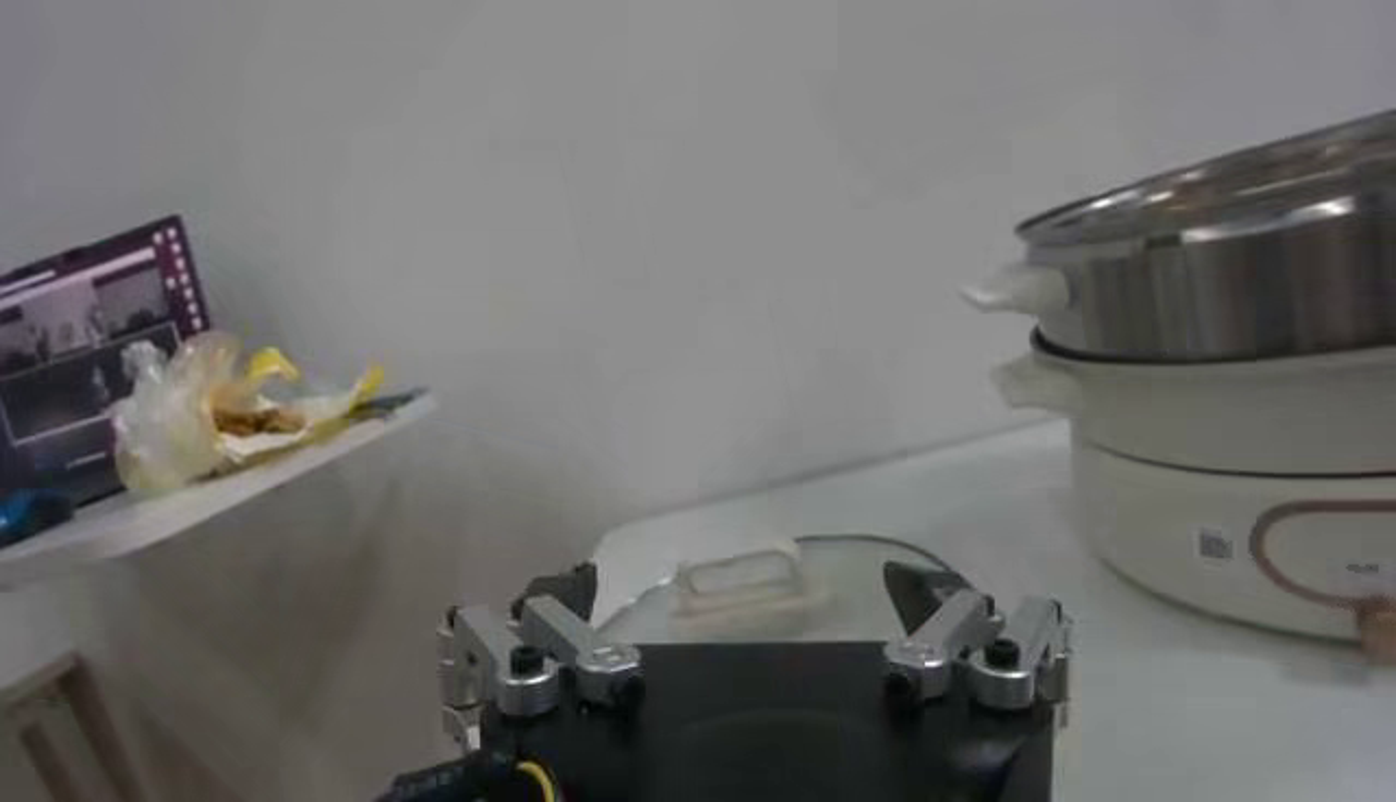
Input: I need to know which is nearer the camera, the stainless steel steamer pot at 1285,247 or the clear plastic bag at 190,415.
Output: The stainless steel steamer pot is closest.
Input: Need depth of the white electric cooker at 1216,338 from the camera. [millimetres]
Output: Around 325 millimetres.
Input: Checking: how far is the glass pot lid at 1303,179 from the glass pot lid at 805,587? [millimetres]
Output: ~343 millimetres
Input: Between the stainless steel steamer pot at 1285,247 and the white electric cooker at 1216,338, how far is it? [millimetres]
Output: Best guess: 47 millimetres.
